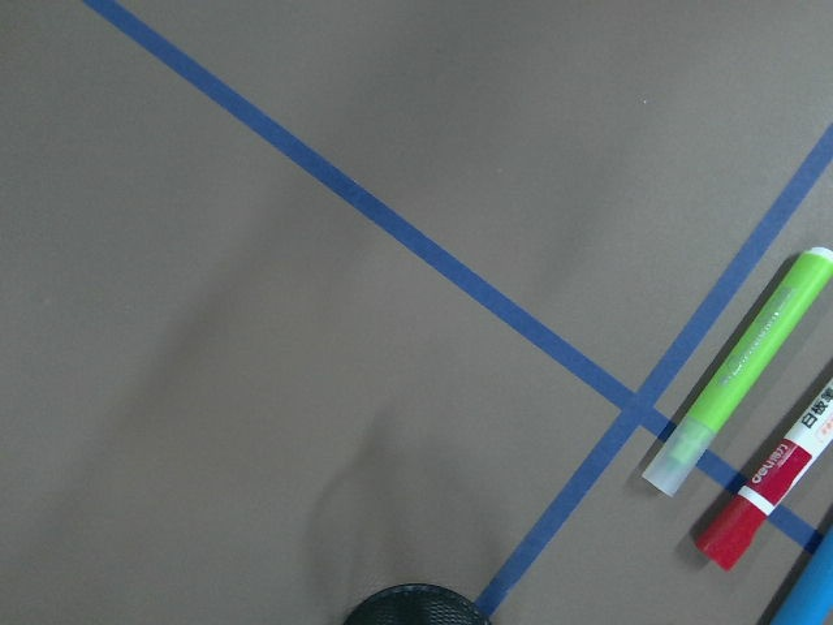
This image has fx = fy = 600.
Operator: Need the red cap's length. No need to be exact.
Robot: Probably 3 cm.
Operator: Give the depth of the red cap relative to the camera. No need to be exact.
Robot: That's 27 cm.
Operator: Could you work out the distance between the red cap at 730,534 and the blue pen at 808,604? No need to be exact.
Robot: About 5 cm apart.
